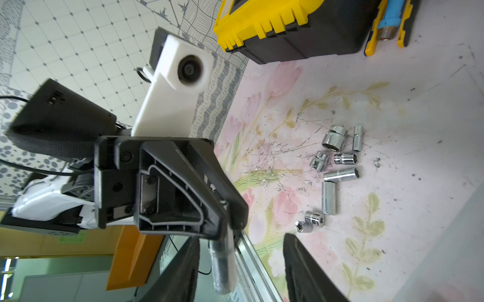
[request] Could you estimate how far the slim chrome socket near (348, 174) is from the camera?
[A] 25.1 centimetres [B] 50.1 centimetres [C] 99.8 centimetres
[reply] [A]
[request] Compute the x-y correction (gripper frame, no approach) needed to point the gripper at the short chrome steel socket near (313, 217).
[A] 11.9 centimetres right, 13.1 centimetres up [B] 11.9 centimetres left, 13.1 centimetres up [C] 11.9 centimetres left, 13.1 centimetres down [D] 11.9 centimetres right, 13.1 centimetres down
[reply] [D]
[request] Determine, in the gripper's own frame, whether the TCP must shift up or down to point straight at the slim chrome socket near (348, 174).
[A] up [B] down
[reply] [B]
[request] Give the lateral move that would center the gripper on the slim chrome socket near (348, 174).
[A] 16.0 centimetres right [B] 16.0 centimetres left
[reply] [A]
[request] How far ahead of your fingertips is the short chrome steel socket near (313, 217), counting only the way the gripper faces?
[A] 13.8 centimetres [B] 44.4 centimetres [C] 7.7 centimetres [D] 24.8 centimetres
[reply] [A]
